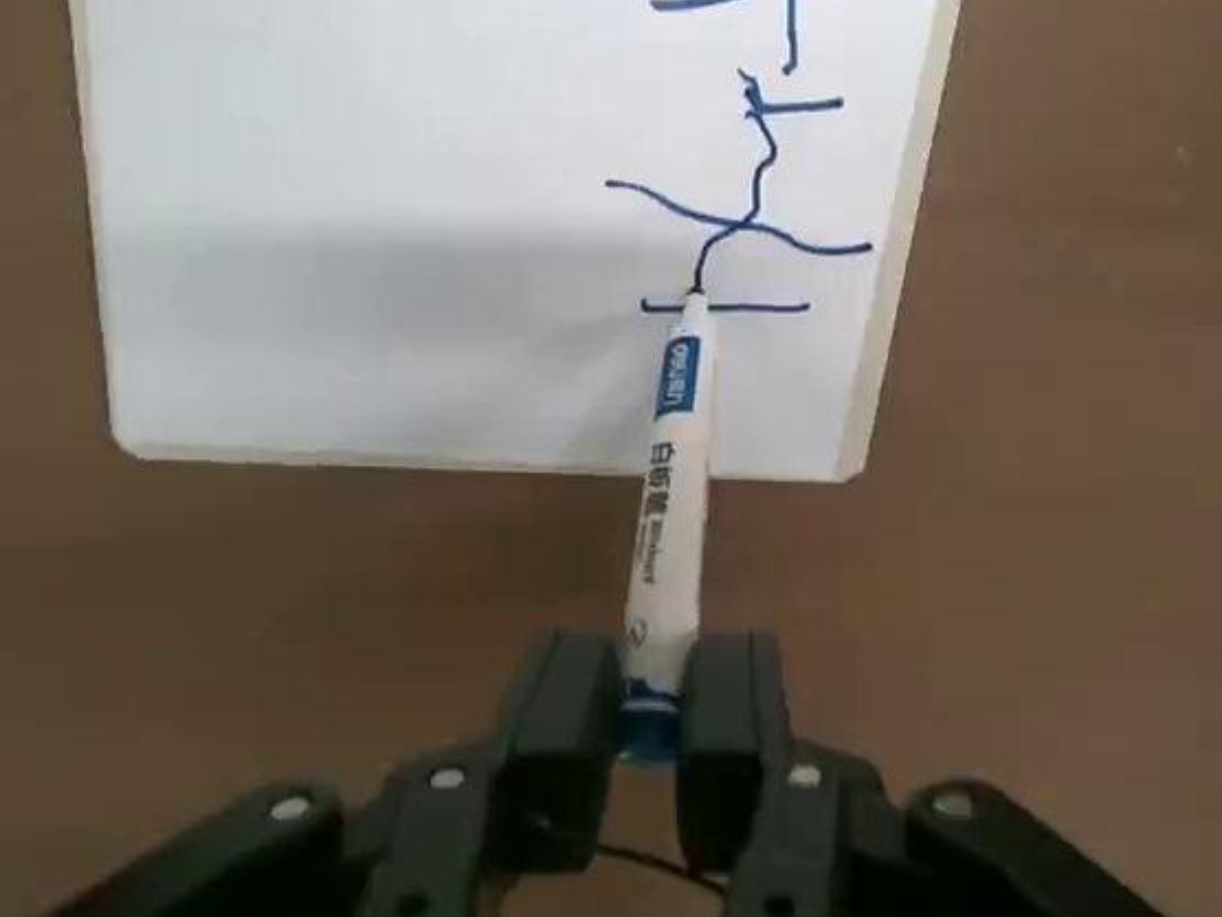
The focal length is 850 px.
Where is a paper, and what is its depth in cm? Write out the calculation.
Pixel: (438, 141)
Edges: (91, 177), (921, 177)
Size in pixels = 921 - 91 = 830 px
True size ≈ 22.2 cm
Depth = focal length · true size / size in pixels = 850 · 22.2 / 830 = 22.7 cm
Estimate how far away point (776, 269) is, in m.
0.26
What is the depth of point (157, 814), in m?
0.28
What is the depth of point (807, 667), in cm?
31.2
